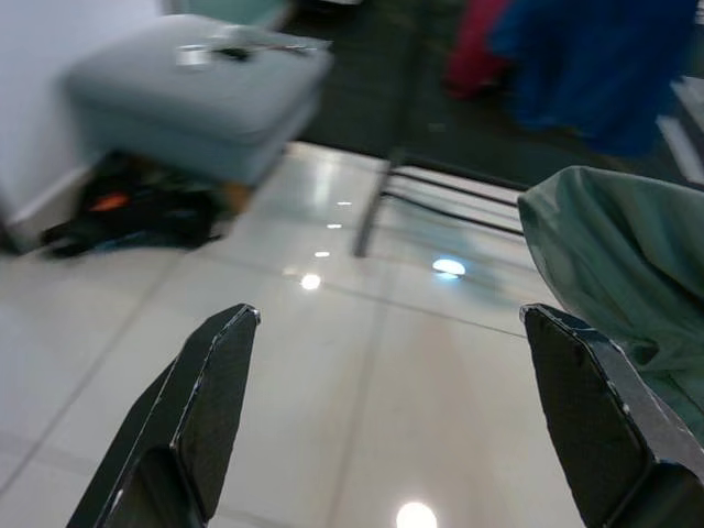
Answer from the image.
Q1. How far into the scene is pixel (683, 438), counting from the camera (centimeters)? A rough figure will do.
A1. 7 cm

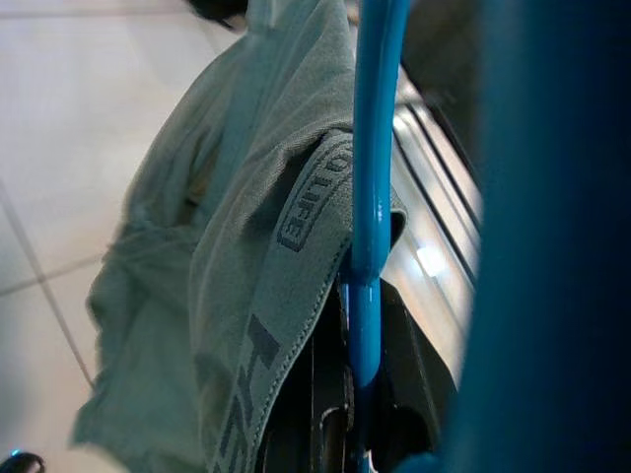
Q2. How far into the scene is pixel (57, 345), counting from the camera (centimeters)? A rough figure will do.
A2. 64 cm

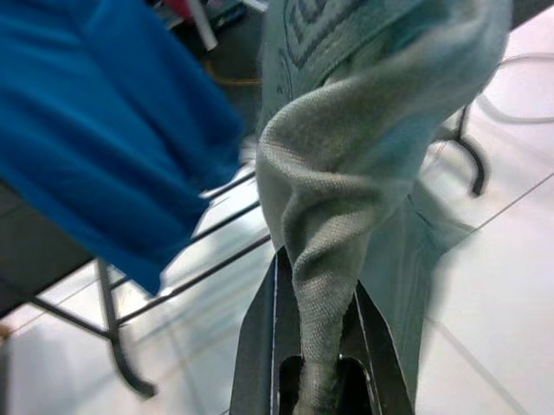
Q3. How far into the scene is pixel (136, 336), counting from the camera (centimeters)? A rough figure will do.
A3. 91 cm

